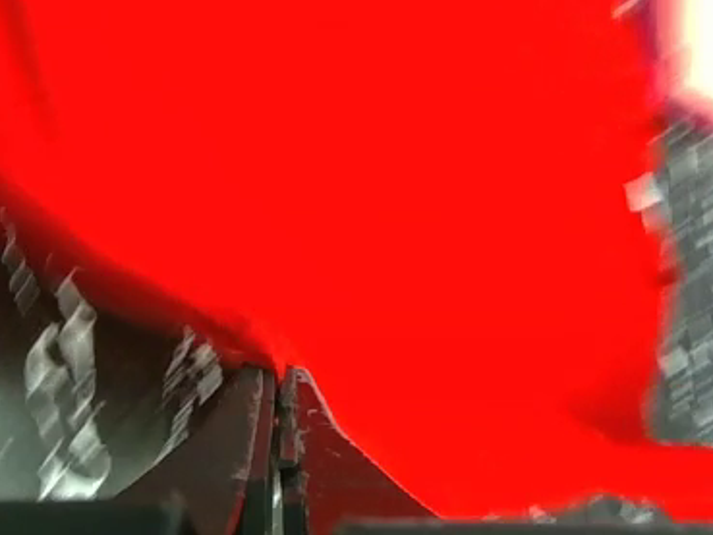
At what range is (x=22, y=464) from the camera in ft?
0.942

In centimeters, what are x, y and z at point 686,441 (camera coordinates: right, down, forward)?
(28.8, 15.2, 68.0)

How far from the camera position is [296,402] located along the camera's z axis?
117 mm

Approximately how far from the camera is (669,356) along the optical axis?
675mm

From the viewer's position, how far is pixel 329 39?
36.0cm

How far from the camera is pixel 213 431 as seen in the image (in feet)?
0.325

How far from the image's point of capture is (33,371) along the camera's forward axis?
29.4 centimetres

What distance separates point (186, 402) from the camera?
342mm

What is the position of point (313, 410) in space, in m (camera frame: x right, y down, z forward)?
(-0.007, 0.022, 0.114)

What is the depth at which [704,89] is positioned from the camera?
27.40 inches

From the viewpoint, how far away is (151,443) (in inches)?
12.88

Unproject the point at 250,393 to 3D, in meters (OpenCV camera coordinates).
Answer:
(-0.018, 0.021, 0.123)
